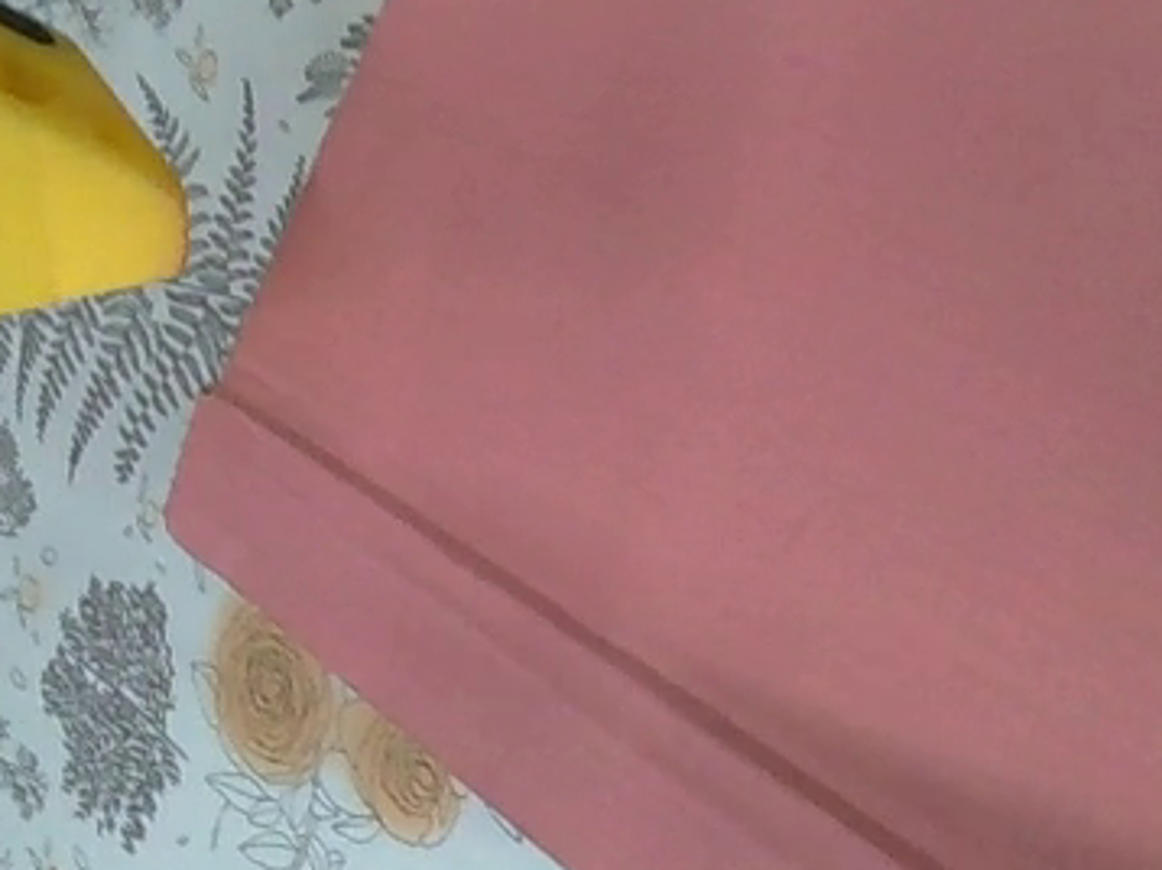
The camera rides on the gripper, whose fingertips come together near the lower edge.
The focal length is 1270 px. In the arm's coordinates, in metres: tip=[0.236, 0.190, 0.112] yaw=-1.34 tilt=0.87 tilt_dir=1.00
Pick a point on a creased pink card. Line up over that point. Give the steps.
Creased pink card: at (900, 368)
Where the gripper would land: (905, 732)
Gap right in the picture ≈ 0.000 m
Gap up in the picture ≈ 0.041 m
Picture right, in the arm's axes = (cos(yaw), sin(yaw)) = (cos(-1.34), sin(-1.34)) = (0.229, -0.973)
Picture up, in the arm's axes = (-sin(yaw), cos(yaw)) = (0.973, 0.229)
Move = gap right · picture right + gap up · picture up = 0.000 · (0.229, -0.973) + 0.041 · (0.973, 0.229) = (0.040, 0.009) m
New position = tip + move = (0.236, 0.190) + (0.040, 0.009) = (0.276, 0.199) m
Distance to move = √(0.040² + 0.009²) = 0.041 m
Lined up before moving (within 0.02 m)? 0.041 ≥ 0.02, so no
